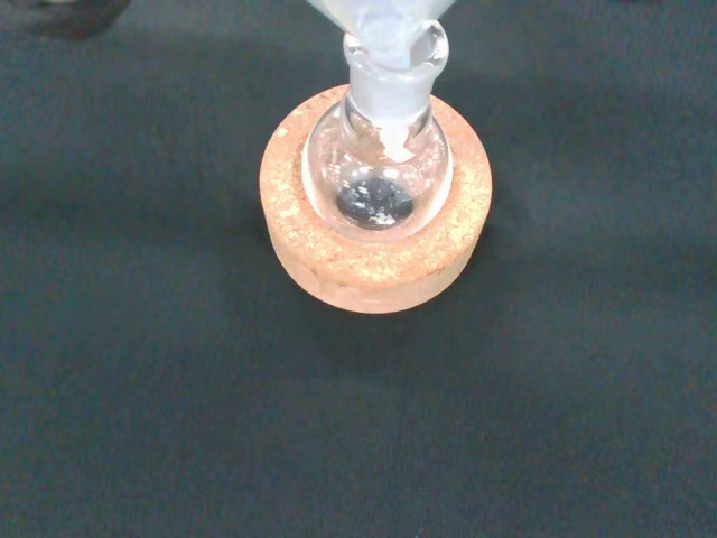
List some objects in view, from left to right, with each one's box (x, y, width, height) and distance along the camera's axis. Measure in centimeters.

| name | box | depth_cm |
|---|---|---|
| cork ring stand | [260, 85, 232, 229] | 21.5 |
| clear glass flask | [301, 21, 152, 221] | 20.9 |

